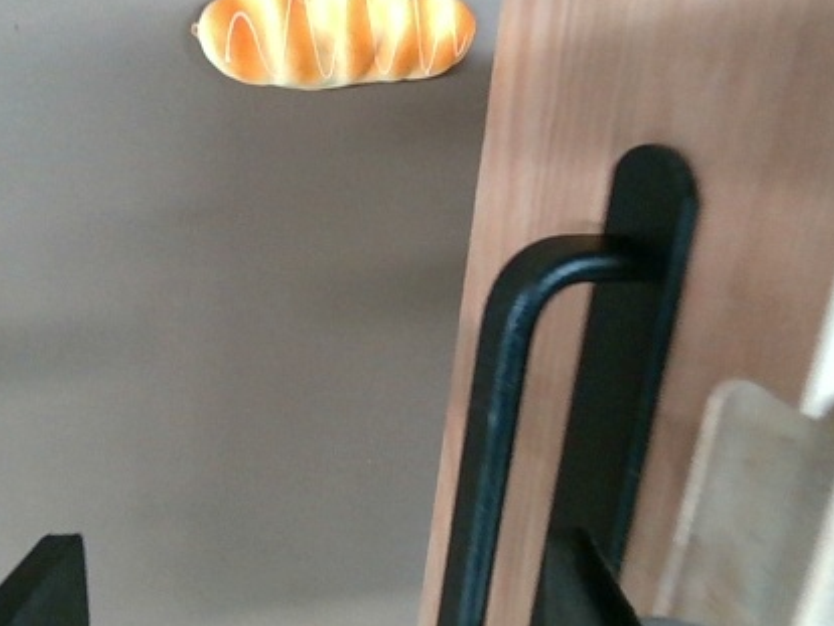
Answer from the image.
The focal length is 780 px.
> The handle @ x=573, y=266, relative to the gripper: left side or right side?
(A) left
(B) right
B
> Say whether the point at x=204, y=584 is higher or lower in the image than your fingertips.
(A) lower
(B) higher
A
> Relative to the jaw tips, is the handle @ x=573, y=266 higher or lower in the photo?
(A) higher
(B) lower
A
